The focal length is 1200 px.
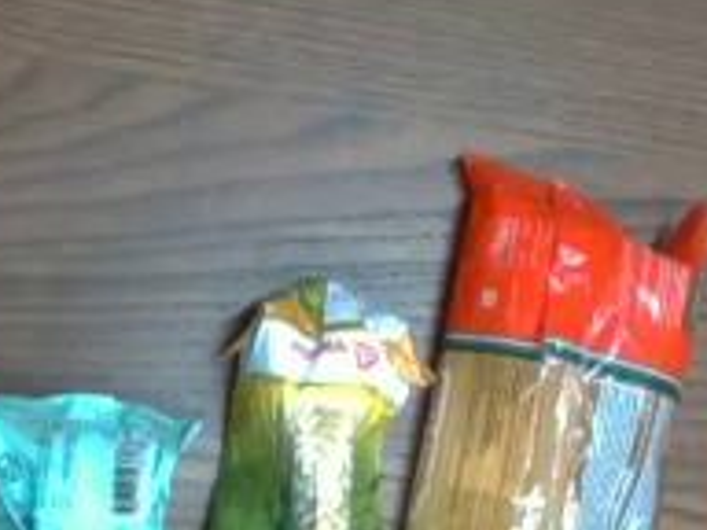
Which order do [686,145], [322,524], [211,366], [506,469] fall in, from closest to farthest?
[322,524], [506,469], [211,366], [686,145]

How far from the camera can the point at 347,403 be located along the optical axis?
0.356 meters

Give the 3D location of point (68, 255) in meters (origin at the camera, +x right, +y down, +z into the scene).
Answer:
(-0.096, -0.003, 0.397)

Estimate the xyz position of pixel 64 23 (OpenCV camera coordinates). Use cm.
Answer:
(-10.0, -8.4, 41.1)

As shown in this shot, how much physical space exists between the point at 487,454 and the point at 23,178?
0.178 m

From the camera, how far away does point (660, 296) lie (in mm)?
390

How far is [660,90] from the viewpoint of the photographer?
454 millimetres

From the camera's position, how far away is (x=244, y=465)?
368 mm

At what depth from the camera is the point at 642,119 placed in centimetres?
45.0

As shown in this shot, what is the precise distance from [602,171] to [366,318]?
12.4 centimetres

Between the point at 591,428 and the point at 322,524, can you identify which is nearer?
the point at 322,524

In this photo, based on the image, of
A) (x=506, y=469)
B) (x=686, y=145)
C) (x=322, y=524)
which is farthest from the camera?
(x=686, y=145)

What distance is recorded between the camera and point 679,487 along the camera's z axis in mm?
427

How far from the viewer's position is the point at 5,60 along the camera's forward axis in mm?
405

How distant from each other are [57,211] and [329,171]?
0.312ft

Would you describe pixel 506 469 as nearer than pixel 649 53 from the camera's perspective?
Yes

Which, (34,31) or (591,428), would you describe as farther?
(34,31)

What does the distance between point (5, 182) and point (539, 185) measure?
183mm

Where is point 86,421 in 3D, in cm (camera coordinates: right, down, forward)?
(-8.1, 4.7, 36.1)

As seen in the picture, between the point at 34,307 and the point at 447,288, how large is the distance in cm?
14.1

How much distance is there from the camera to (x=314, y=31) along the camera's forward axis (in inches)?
16.91

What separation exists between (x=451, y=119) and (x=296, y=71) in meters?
0.058

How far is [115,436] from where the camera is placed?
14.12 inches
